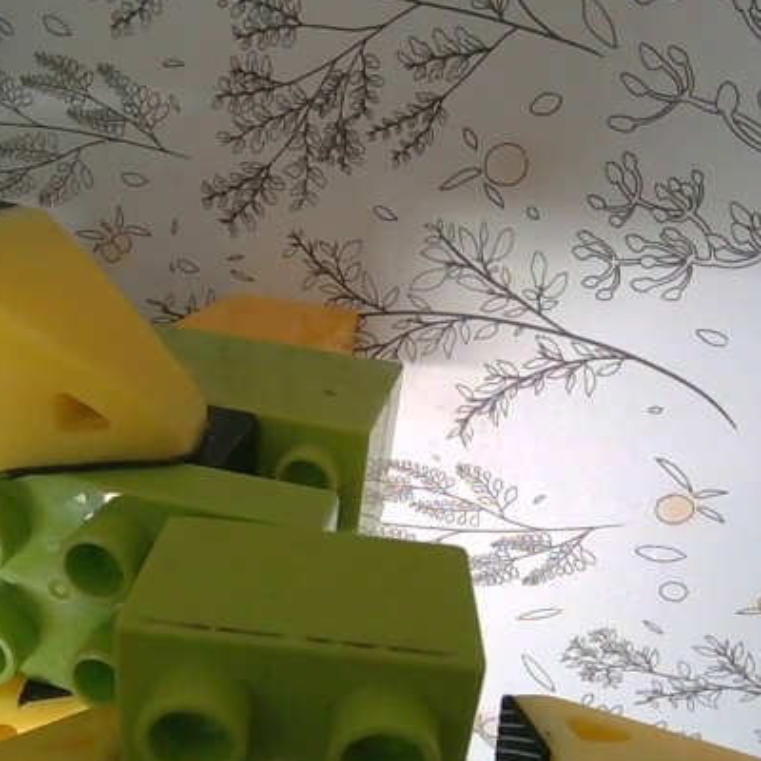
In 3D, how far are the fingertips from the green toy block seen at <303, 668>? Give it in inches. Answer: 1.4 in
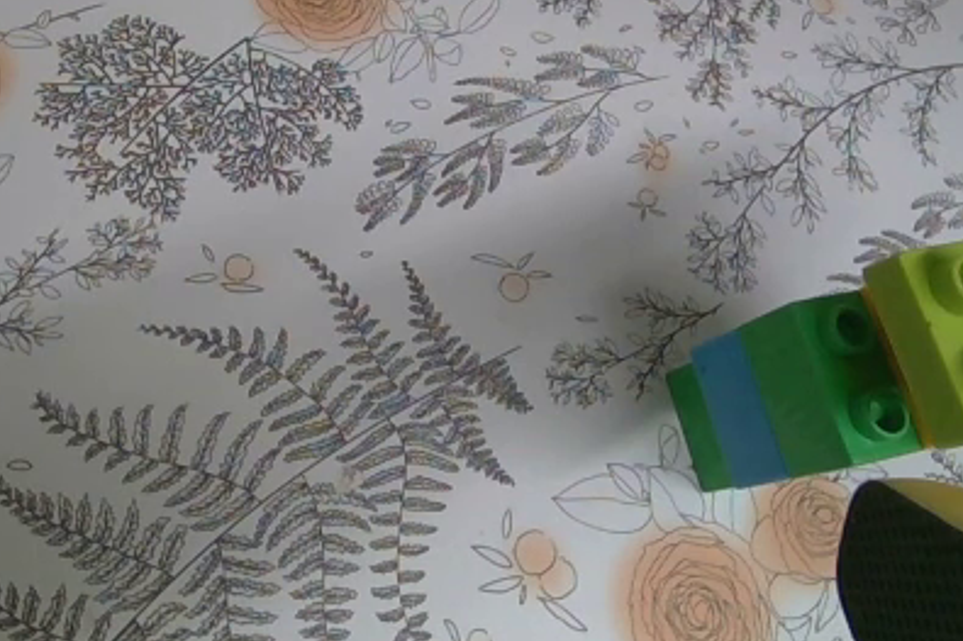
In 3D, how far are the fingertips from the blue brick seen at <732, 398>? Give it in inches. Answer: 5.3 in
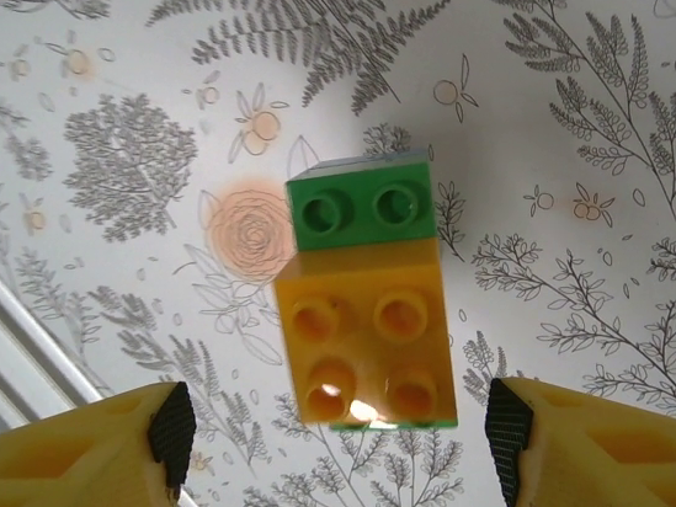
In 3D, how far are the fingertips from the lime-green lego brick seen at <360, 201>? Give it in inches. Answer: 1.6 in
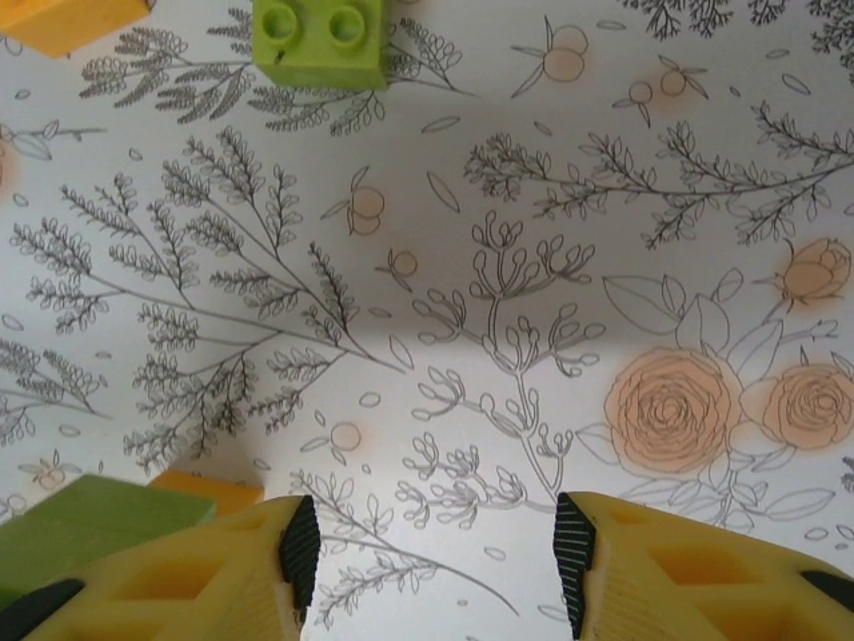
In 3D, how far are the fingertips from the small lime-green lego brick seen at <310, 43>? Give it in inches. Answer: 4.4 in
